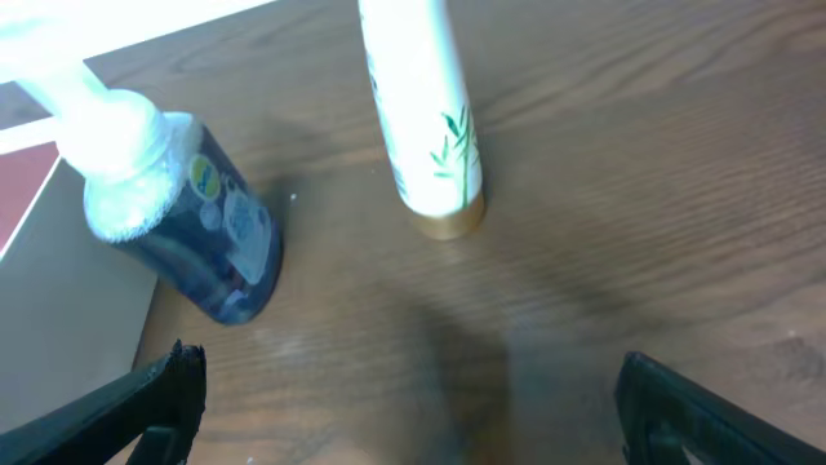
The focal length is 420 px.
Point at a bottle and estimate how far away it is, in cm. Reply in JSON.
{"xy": [420, 94], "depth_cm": 17.6}
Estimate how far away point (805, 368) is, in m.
0.174
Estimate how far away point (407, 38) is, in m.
0.161
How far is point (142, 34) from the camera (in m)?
0.557
